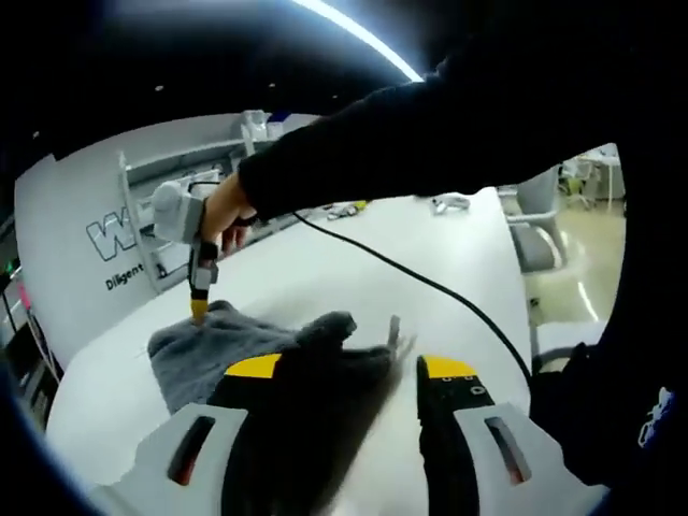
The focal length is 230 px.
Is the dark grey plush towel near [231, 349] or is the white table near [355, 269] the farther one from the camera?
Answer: Of the pair the dark grey plush towel near [231, 349] and the white table near [355, 269], the one farther out is the white table.
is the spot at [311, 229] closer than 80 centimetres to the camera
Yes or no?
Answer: no
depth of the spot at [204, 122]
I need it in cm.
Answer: The range from the camera to the spot at [204, 122] is 231.5 centimetres.
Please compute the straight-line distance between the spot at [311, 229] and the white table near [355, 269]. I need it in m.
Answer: distance from the spot at [311, 229] to the white table near [355, 269] is roughly 0.702 metres
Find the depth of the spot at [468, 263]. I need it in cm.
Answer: The distance from the camera to the spot at [468, 263] is 30.3 centimetres.
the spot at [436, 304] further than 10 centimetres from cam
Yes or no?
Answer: yes
